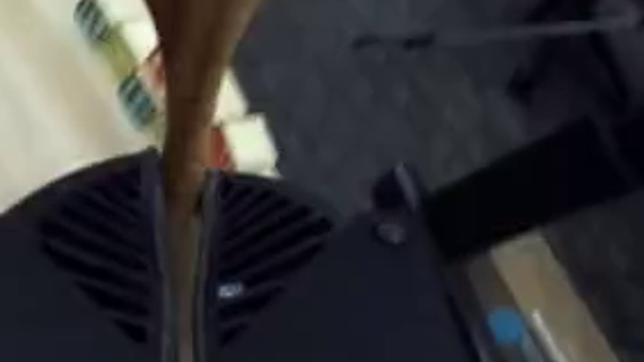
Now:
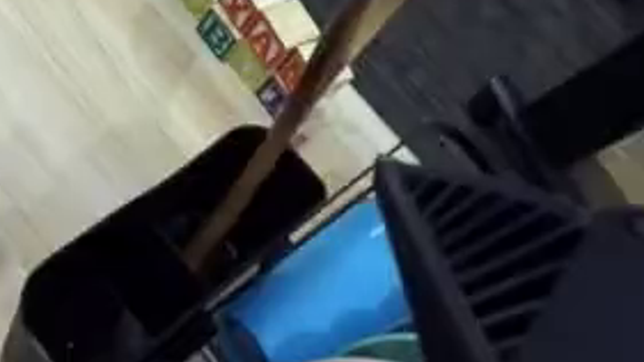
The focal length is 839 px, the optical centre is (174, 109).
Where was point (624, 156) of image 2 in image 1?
[516, 259]
